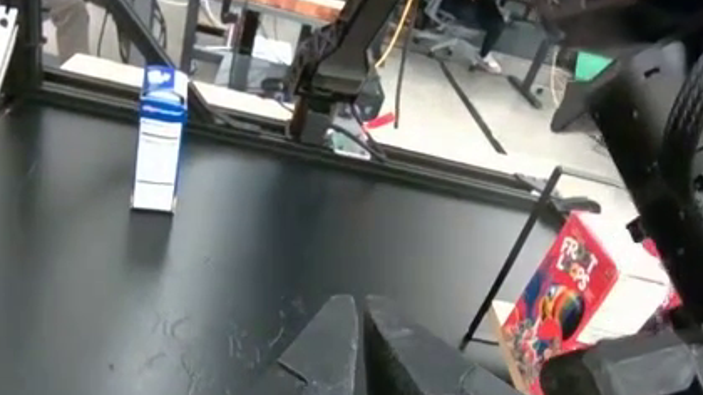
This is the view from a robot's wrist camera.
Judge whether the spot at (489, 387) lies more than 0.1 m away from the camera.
nope
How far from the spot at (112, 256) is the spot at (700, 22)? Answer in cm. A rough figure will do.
43 cm
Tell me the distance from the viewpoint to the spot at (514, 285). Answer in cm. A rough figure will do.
62 cm
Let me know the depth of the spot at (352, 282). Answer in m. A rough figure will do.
0.53 m
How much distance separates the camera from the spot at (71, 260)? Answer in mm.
441 mm
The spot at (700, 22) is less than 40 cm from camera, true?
yep
